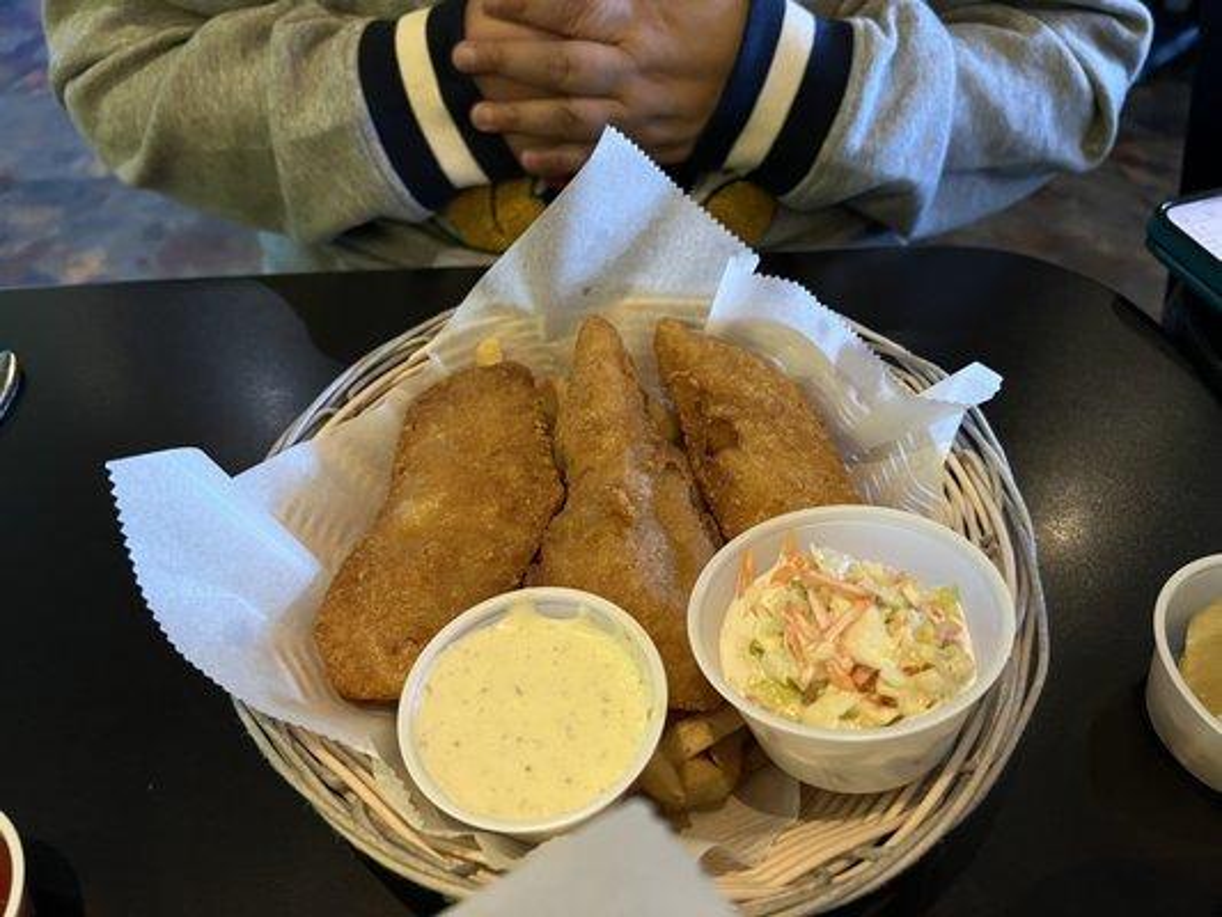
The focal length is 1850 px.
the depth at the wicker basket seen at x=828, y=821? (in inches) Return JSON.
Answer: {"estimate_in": 22}
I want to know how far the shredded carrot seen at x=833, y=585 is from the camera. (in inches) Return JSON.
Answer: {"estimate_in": 22}
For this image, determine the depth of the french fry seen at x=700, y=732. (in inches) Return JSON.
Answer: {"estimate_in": 22}
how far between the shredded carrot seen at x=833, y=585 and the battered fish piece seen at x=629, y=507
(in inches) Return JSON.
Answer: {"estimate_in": 3}
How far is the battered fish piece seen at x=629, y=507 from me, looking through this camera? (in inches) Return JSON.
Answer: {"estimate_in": 24}
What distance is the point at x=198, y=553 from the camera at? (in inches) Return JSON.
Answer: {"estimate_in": 23}
